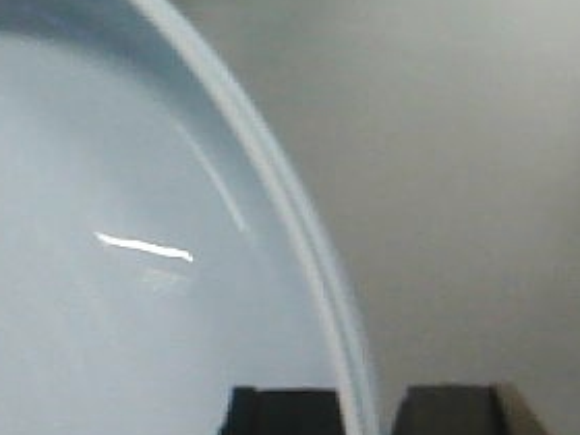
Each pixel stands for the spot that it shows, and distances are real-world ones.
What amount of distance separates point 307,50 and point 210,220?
8.072ft

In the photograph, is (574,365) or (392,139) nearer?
(574,365)

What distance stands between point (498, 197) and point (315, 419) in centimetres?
190.3

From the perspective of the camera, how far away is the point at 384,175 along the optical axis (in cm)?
205.6

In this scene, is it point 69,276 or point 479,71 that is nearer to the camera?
point 69,276

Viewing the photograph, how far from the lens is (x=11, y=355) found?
164 millimetres

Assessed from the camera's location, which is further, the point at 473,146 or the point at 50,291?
the point at 473,146

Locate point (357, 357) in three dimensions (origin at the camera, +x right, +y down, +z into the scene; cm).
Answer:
(0.8, 1.6, 11.4)

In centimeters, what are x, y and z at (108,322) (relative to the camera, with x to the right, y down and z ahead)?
(-2.9, 1.7, 16.6)

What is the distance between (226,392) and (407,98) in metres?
2.227

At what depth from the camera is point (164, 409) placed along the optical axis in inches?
6.34

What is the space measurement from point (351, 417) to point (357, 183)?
193.8cm

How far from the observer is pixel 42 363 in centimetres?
16.4

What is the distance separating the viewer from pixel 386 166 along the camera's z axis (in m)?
2.087

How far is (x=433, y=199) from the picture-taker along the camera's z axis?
1.976 metres

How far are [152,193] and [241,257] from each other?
25 mm

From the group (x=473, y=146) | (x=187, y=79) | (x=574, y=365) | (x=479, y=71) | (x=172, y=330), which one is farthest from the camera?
(x=479, y=71)

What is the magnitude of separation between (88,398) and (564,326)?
1.564 m

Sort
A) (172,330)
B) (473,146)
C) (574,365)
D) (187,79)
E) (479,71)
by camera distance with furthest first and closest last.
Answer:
(479,71)
(473,146)
(574,365)
(172,330)
(187,79)

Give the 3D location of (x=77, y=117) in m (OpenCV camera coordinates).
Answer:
(-0.033, -0.016, 0.162)

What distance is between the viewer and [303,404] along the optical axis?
4.35 inches

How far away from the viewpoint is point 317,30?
268.7 cm

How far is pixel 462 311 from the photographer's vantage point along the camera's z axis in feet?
5.533
